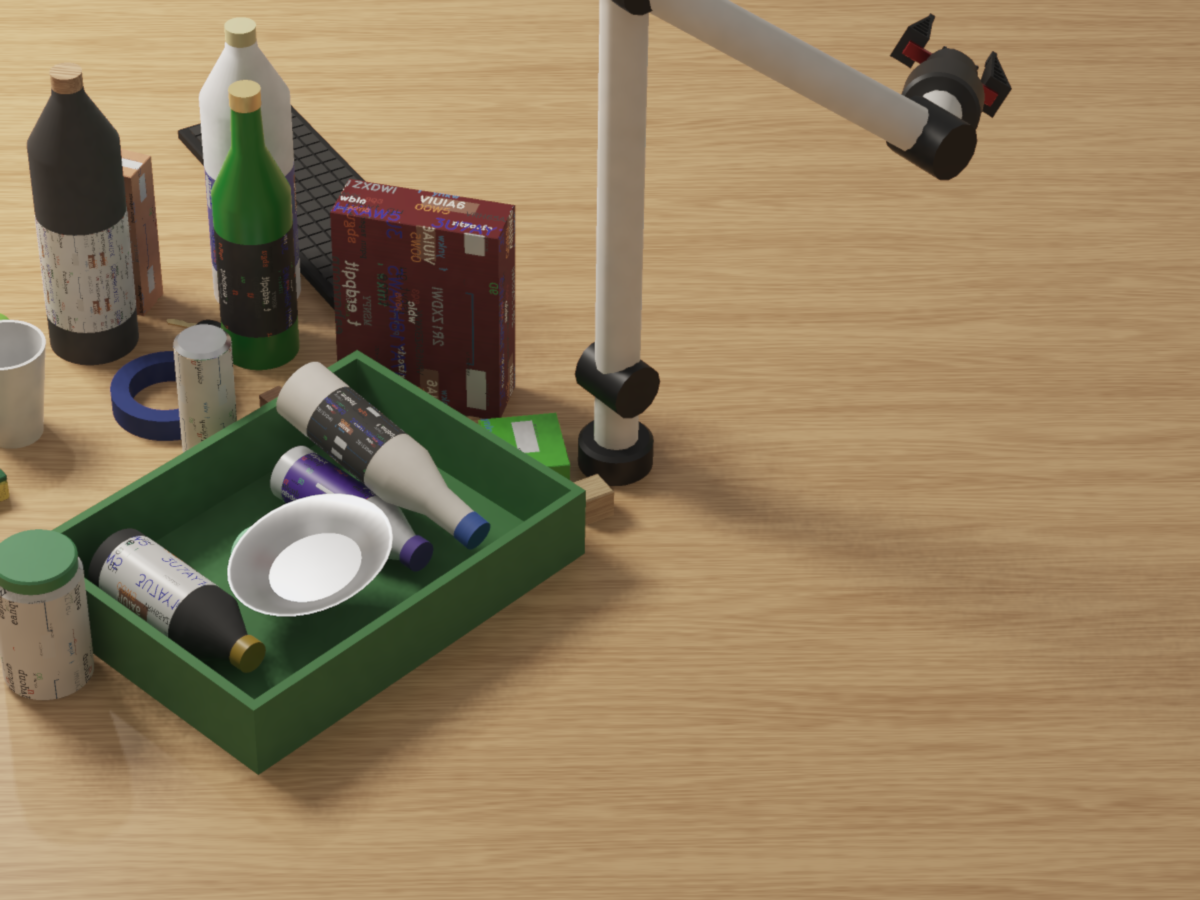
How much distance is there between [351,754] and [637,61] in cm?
63.8

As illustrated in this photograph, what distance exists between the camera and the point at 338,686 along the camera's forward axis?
2645 mm

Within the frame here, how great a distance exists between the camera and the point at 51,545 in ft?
8.638

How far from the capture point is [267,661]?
2.721m

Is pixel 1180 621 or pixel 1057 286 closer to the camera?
pixel 1180 621

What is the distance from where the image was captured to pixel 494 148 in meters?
3.368

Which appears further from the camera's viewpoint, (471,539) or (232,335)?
(232,335)

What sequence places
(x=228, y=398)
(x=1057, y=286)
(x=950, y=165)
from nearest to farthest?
(x=950, y=165) < (x=228, y=398) < (x=1057, y=286)

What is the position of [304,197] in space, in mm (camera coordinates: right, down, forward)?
(-310, -265, 3258)

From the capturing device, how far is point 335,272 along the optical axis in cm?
293.3

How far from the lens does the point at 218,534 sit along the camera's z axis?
2.853 meters

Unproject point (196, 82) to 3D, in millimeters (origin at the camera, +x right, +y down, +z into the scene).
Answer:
(-450, -410, 3462)

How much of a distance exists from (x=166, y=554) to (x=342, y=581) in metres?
0.160

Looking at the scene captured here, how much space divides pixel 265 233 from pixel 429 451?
0.261 metres

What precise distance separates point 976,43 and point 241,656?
4.339 feet

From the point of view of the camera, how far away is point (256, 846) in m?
2.551

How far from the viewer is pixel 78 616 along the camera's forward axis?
2.643 meters
